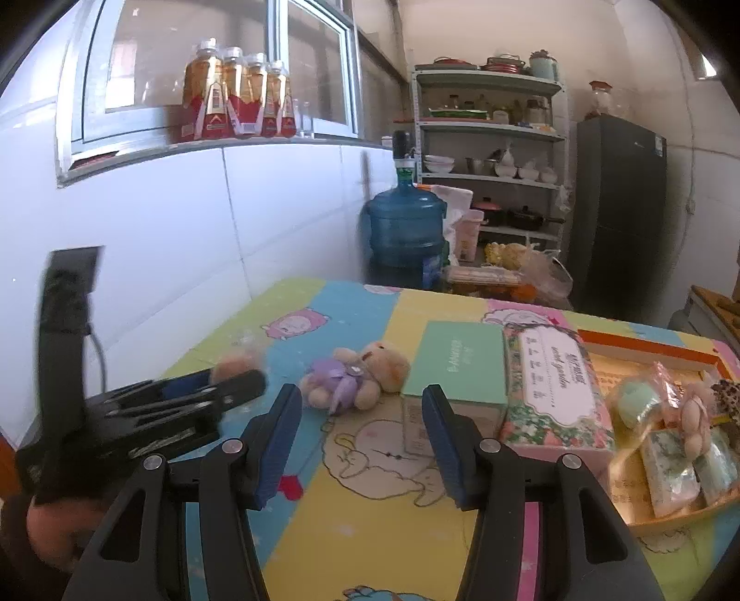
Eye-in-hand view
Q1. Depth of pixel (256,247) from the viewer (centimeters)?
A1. 46.5cm.

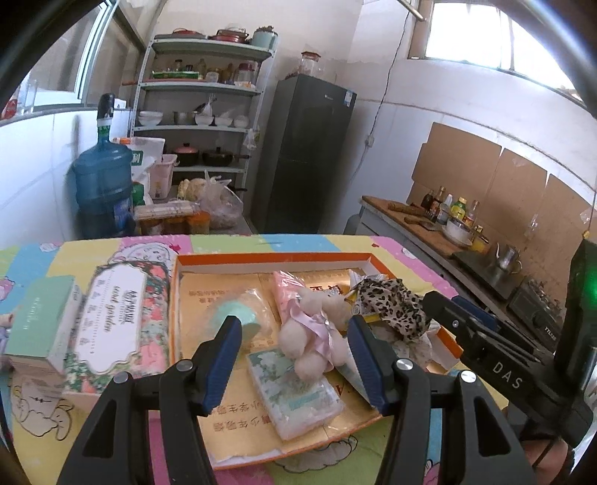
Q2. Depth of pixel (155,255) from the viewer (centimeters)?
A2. 28.5cm.

